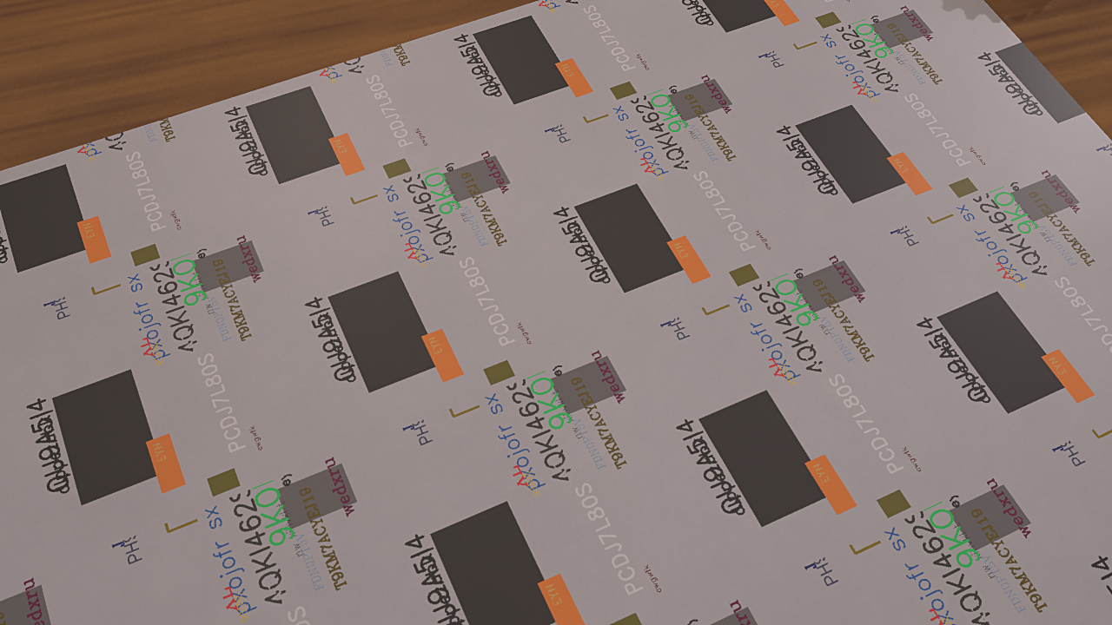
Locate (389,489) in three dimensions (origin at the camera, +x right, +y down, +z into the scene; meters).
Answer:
(-0.029, 0.031, 0.198)

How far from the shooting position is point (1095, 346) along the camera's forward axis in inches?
8.51

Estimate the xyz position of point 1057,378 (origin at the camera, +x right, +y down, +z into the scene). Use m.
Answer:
(0.093, 0.012, 0.213)

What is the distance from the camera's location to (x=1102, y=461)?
0.204 meters

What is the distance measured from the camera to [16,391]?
20.6 centimetres

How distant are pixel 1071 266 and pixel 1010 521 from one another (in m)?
0.058

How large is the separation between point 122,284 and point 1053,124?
193 mm

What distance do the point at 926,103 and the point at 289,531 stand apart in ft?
0.519

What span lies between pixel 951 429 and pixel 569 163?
0.297 feet

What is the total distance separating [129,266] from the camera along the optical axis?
0.220 metres

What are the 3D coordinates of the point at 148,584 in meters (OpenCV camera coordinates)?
(-0.067, 0.045, 0.189)

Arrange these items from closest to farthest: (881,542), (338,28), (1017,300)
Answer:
(881,542) < (1017,300) < (338,28)

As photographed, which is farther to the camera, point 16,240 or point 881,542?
point 16,240

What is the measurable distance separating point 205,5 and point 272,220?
2.48 inches

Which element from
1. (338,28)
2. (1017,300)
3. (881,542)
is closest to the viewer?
(881,542)

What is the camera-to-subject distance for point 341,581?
0.190 metres

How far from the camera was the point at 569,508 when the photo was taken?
0.647 feet

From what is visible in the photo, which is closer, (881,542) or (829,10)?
(881,542)

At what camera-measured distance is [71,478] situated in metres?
0.198

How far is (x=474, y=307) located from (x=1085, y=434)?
0.372 feet

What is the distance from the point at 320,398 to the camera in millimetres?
207

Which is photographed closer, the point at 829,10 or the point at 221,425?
the point at 221,425

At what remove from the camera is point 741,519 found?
0.646 ft
